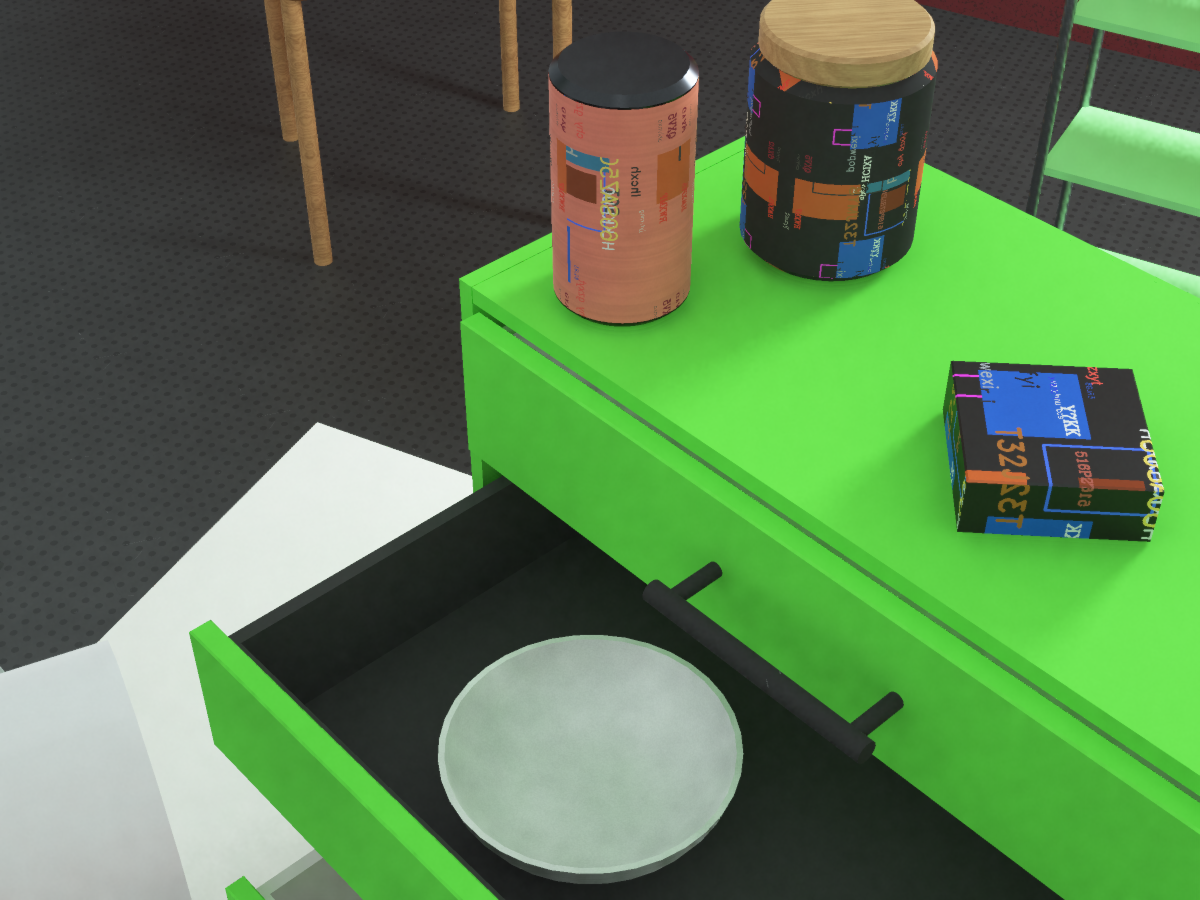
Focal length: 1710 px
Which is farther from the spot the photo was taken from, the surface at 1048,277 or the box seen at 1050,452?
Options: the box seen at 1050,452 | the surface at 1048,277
the surface at 1048,277

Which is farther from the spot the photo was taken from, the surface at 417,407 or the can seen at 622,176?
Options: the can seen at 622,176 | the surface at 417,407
the surface at 417,407

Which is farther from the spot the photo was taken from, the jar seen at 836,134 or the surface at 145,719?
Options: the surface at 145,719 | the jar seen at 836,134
the surface at 145,719

